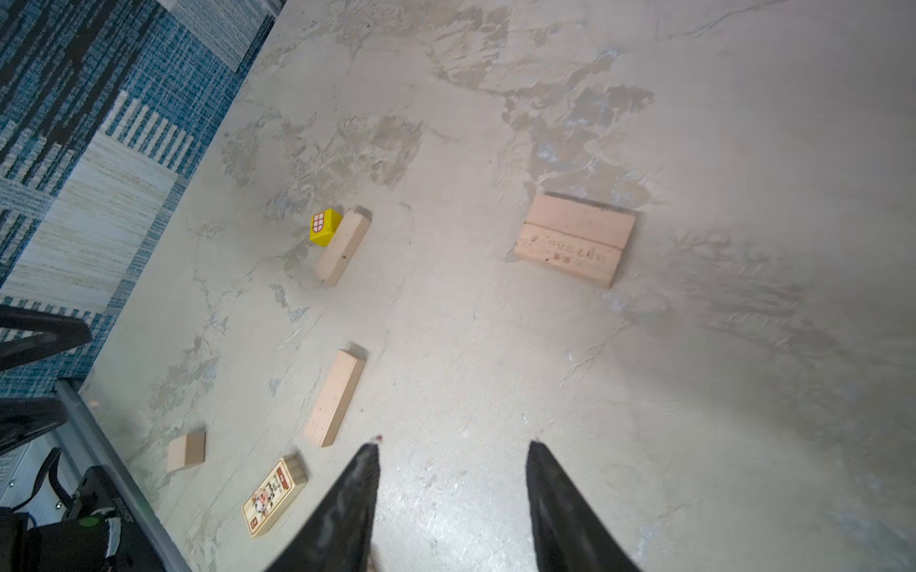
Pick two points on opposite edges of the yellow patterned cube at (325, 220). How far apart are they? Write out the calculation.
Real size ≈ 3.8 cm
Edge pixels: (314, 242), (332, 209)
Apparent size = sqrt((332 - 314)^2 + (242 - 209)^2) = 38 px
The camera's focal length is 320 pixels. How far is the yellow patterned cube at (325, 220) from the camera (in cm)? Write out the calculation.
Distance from the camera = focal length * real size / apparent size = 320 * 3.8 / 38 = 32.0 cm
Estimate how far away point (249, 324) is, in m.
0.378
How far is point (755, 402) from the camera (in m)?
0.187
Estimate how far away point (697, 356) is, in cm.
20.4
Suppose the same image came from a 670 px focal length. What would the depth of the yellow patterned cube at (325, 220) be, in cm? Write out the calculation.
Distance from the camera = focal length * real size / apparent size = 670 * 3.8 / 38 = 67.0 cm
